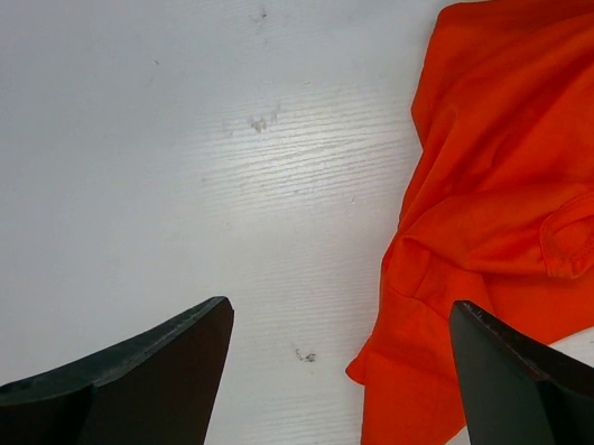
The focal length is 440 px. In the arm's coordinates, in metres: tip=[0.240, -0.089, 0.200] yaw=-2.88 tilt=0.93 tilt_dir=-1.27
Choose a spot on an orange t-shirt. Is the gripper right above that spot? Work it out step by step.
Orange t-shirt: pixel (566, 102)
Going straight down, the gripper lands at: (360, 292)
Error right in the image: about 0.140 m
Error up in the image: about 0.128 m
Image right, in the arm's axes = (cos(yaw), sin(yaw)) = (cos(-2.88), sin(-2.88)) = (-0.966, -0.259)
Image up, in the arm's axes = (-sin(yaw), cos(yaw)) = (0.259, -0.966)
Move = error right * image right + error up * image up = 0.140 * (-0.966, -0.259) + 0.128 * (0.259, -0.966) = (-0.102, -0.160) m
Goal = tip + move = (0.240, -0.089) + (-0.102, -0.160) = (0.138, -0.249) m
Length of the move = sqrt((-0.102)^2 + (-0.160)^2) = 0.190 m
Lined up (within 0.02 m)? 0.190 >= 0.02, so no
